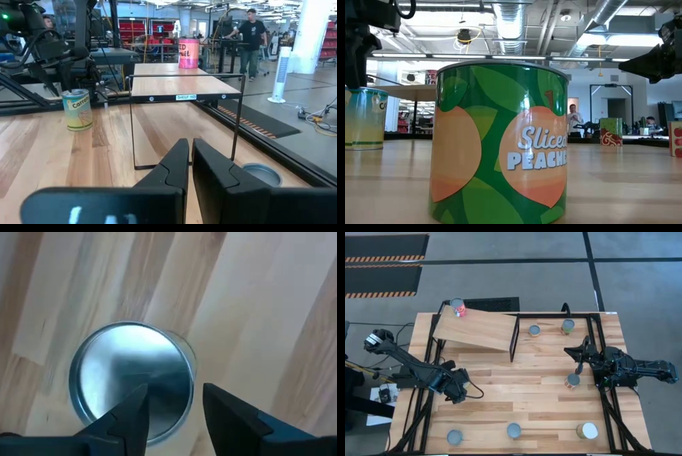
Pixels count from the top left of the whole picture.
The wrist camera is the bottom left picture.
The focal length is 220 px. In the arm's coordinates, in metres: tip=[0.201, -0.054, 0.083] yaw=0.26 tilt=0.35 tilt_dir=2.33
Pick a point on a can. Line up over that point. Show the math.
Can: pixel (131, 378)
Spot straight below the gripper: (177, 390)
Offset right in the image ≈ -0.025 m
Offset up in the image ≈ 0.007 m
Image right, in the arm's axes = (cos(yaw), sin(yaw)) = (cos(0.26), sin(0.26)) = (0.966, 0.257)
Image up, in the arm's axes = (-sin(yaw), cos(yaw)) = (-0.257, 0.966)
Move = offset right × image right + offset up × image up = -0.025 × (0.966, 0.257) + 0.007 × (-0.257, 0.966) = (-0.026, 0.000) m
New position = tip + move = (0.201, -0.054) + (-0.026, 0.000) = (0.175, -0.054) m
Distance to move = √((-0.026)² + 0.000²) = 0.026 m
Already lined up (within 0.02 m)? 0.026 ≥ 0.02, so no
